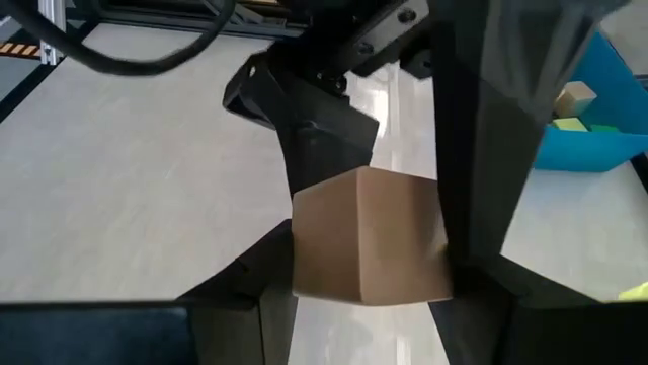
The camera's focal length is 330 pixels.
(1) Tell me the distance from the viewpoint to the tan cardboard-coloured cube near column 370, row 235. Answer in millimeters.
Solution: Somewhere near 70 mm.
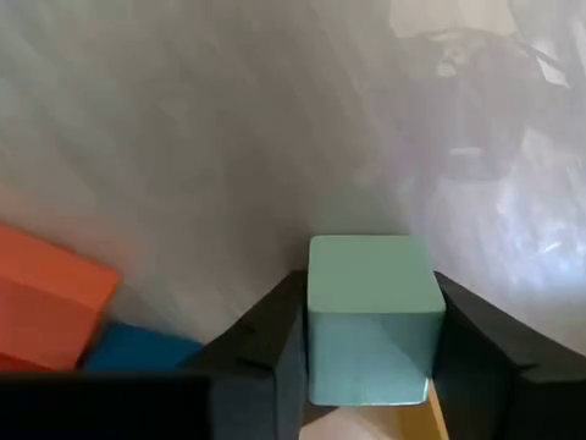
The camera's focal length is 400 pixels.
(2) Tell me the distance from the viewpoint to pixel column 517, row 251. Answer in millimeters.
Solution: Somewhere near 106 mm.
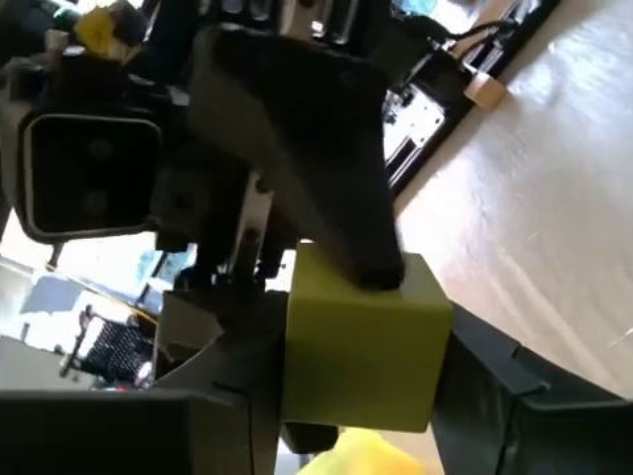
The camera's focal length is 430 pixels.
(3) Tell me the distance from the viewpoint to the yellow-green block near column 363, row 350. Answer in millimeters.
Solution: Somewhere near 80 mm.
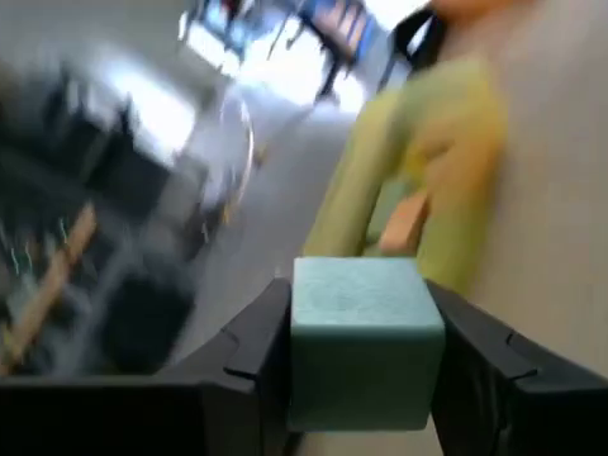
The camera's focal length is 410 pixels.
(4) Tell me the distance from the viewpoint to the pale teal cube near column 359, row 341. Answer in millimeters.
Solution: Somewhere near 78 mm.
